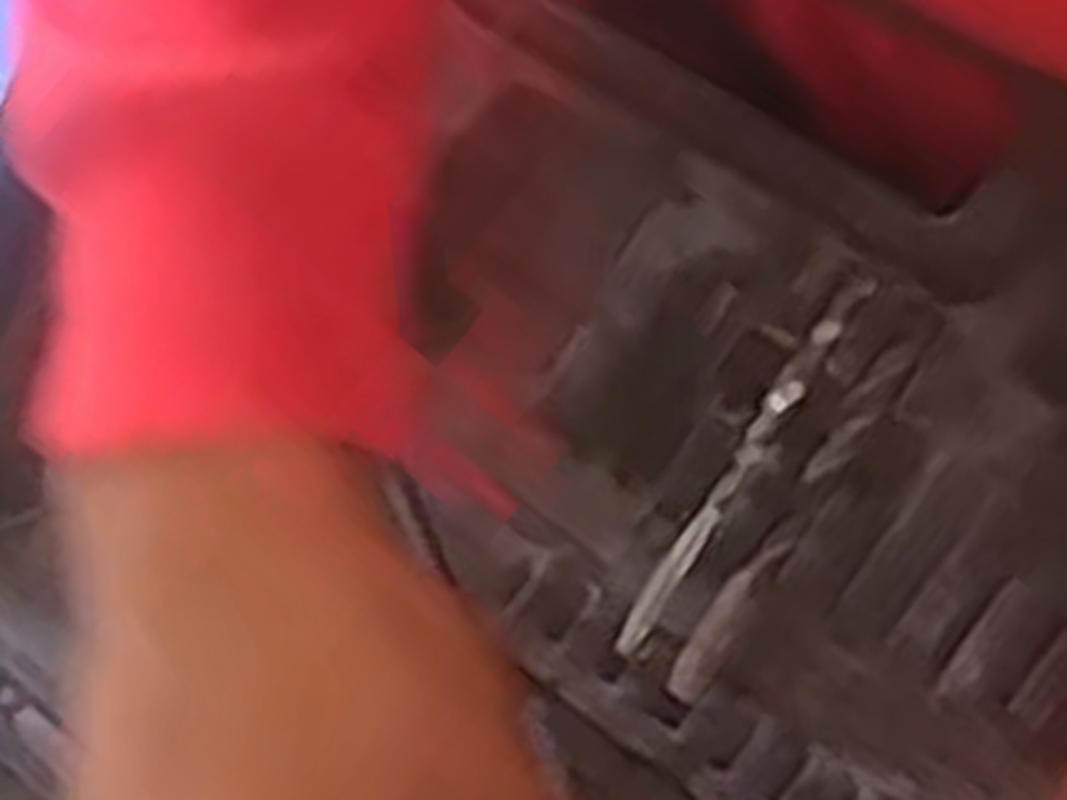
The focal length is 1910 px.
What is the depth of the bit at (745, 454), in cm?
48.2
